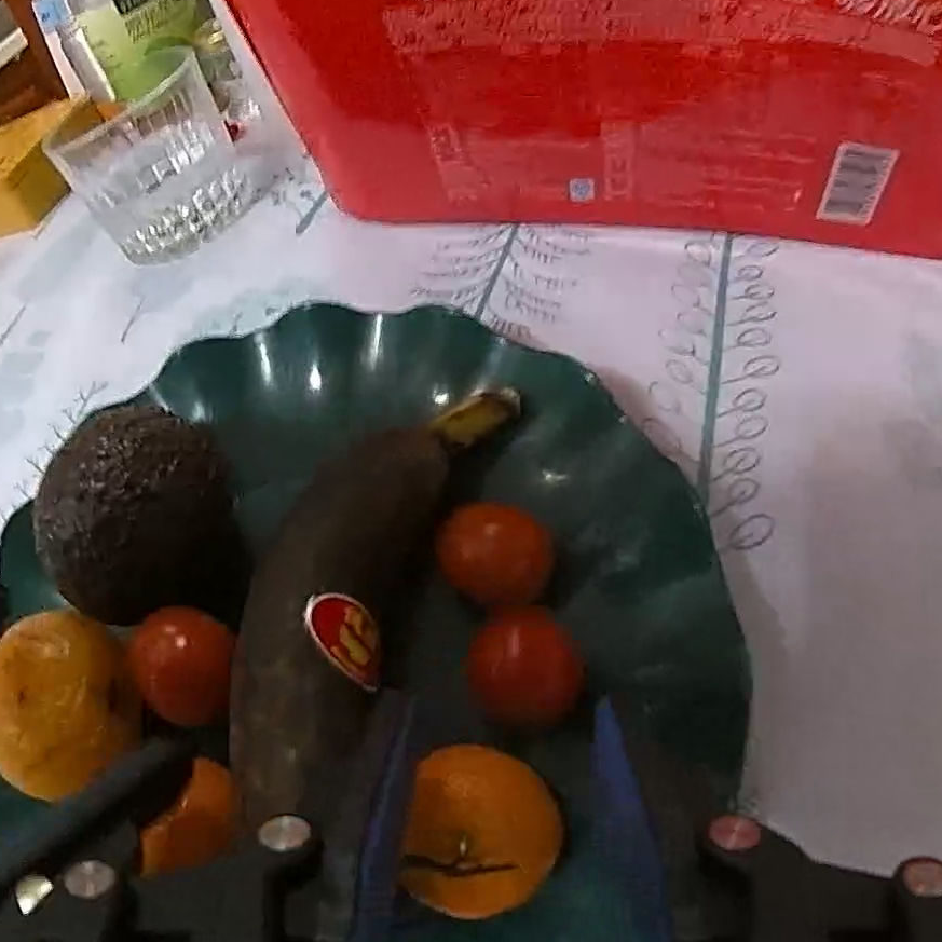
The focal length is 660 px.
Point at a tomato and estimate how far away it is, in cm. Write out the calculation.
Position in the image: (526, 666)
Edges: (494, 618), (557, 722)
Size in pixels = √((557 − 494)² + (722 − 618)²) = 122 px
Real size ≈ 2.8 cm
Distance from the camera = focal length × real size / size in pixels = 660 × 2.8 / 122 = 15.1 cm
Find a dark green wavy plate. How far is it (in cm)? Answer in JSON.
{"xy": [677, 550], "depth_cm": 15.6}
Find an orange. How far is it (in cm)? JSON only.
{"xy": [479, 828], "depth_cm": 12.3}
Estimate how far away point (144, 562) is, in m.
0.15
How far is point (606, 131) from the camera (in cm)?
18.6
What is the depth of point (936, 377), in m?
0.19
